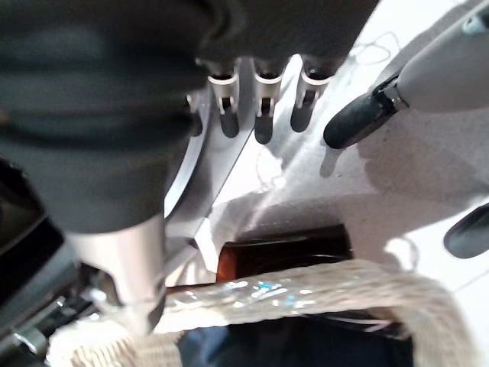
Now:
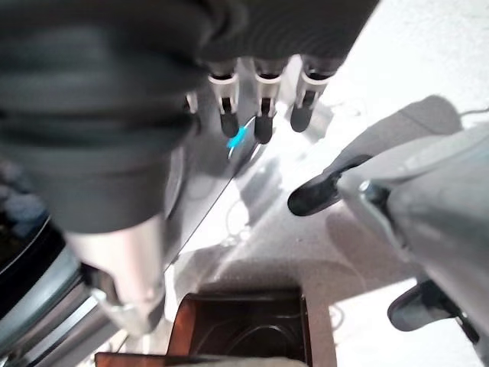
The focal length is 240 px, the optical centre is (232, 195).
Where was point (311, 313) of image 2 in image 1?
[356, 251]
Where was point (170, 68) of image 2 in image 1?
on the gripper
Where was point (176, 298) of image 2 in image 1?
[215, 249]
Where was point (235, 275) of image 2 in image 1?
[272, 221]
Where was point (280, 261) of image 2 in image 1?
[318, 200]
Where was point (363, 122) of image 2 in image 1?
[407, 27]
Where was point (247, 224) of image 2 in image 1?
[280, 166]
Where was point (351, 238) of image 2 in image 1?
[398, 165]
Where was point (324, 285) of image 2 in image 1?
[369, 220]
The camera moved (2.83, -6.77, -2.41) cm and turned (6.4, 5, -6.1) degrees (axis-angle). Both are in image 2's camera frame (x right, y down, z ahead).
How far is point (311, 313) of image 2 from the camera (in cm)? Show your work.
Same point in image 1: (356, 251)
Lens distortion: small
With the camera's turn undone = (356, 251) rotated by (-6.4, -5, 6.1) degrees = (326, 289)
Disparity in y = 289 - 313 = -24 px
Pixels from centre = 289 - 195 = 94 px
Depth = (focal length × move down - pixels from centre × move ahead) / disparity = (240 × (-6.77) - 94 × (-2.41)) / (-24) = (-1624.8 - (-226.54)) / (-24) = -1398.26 / (-24) = 58.3 cm
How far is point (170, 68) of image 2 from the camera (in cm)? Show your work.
Same point in image 1: it moves with the camera, so can't triangulate
Depth by eye ≈ 6.0 cm
